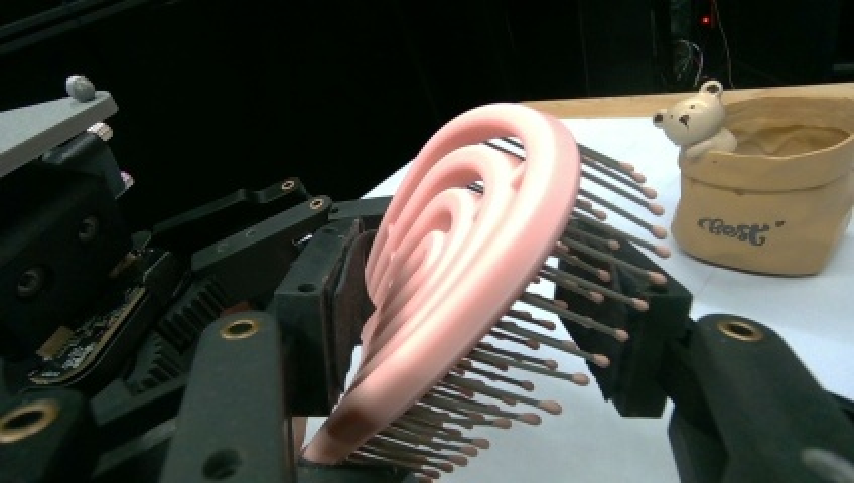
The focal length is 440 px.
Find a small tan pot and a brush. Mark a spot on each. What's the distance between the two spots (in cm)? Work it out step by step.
Small tan pot: pixel (766, 202), depth: about 21.4 cm
Brush: pixel (508, 196), depth: about 7.0 cm
Difference in the image plane: about 15.5 cm
Depth difference = 21.4 - 7.0 = 14.4 cm
Total distance = sqrt(difference in the image plane^2 + depth difference^2) = sqrt(15.5^2 + 14.4^2) = 21.2 cm
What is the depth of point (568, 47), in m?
1.381
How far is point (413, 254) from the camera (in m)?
0.098
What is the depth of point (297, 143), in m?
1.180
